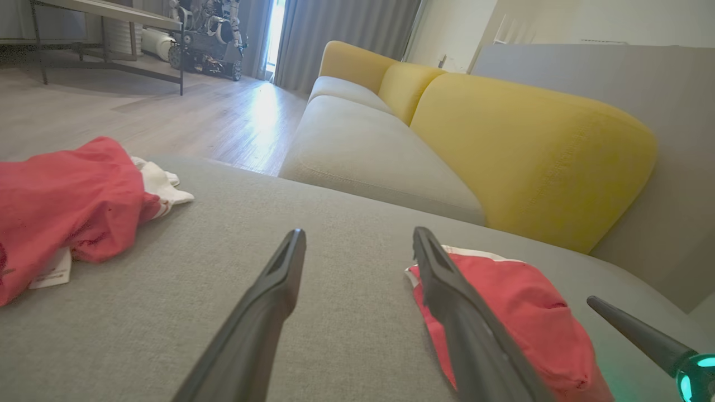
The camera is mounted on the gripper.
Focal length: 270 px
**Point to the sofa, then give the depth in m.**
x=530, y=151, 0.703 metres

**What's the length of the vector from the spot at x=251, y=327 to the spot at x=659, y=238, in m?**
0.967

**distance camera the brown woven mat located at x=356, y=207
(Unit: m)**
brown woven mat not found

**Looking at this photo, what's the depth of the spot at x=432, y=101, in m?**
1.415

